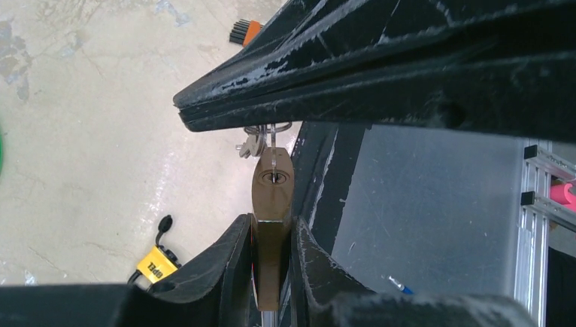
1. depth check: the point at [365, 72] beyond the point at [441, 134]? Yes or no?
no
2. Give the depth of the point at [147, 196] relative to the camera.
444 millimeters
3. Is the point at [308, 255] nearer than 200 millimeters to the camera or not? Yes or no?
yes
4. What's the range from the camera to the point at [230, 171]?
492 millimeters
5. Need to know if the point at [569, 111] is further from the camera than the point at [504, 270]. Yes or no?
no
6. how far apart the point at [504, 270] and the point at [365, 72]
712 millimeters
7. Report the point-to-point distance between the point at [441, 134] and the point at [308, 255].
636 millimeters
8. need distance the point at [230, 171] to the point at [569, 111]
451 millimeters
